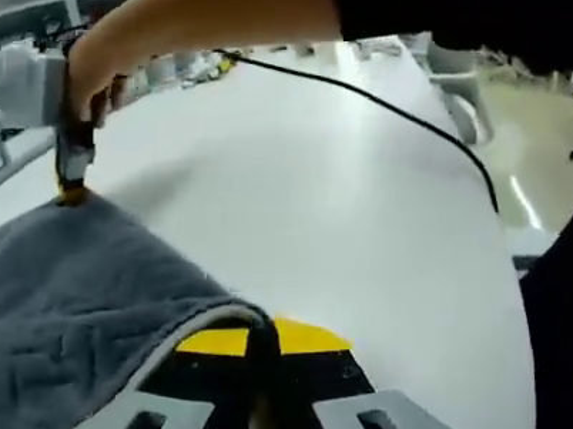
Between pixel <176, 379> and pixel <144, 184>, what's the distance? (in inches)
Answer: ~11.6 inches
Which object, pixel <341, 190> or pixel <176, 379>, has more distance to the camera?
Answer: The farther one is pixel <341, 190>.
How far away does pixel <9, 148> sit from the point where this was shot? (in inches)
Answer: Close to 59.6 inches.
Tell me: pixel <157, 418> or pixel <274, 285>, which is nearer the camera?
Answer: Pixel <157, 418>.
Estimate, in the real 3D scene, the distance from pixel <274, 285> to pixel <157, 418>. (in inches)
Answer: It's about 4.2 inches.
